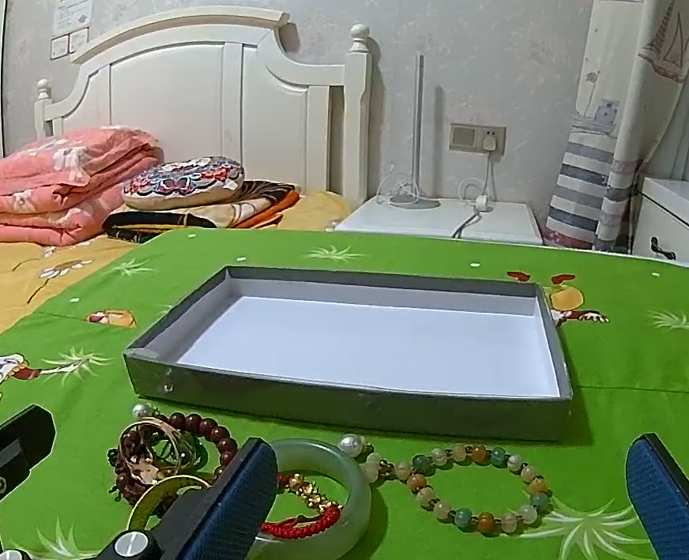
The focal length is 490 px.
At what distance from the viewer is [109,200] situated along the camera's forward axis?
1453 mm

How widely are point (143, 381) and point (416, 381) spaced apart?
19.2 cm

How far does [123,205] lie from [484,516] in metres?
1.435

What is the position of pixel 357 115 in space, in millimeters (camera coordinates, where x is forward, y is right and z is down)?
(1509, 26, -525)

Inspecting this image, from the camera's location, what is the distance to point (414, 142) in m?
1.473

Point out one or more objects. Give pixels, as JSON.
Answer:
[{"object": "pale green jade bangle", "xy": [342, 466]}, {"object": "red woven cord bracelet", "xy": [303, 524]}]

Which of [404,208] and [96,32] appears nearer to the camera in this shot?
[404,208]

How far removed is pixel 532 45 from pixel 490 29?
0.467 ft

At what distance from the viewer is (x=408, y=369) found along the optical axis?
342 mm

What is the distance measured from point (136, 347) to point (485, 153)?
1370 millimetres

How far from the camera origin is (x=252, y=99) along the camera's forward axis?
1.596 meters

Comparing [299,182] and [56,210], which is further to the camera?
[299,182]

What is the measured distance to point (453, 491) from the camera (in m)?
0.233

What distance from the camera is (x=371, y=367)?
34.6 cm

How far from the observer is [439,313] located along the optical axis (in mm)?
419

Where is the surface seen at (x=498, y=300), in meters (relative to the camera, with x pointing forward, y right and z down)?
(0.409, 0.133, 0.017)

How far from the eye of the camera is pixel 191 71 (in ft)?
5.300

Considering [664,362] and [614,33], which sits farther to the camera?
[614,33]
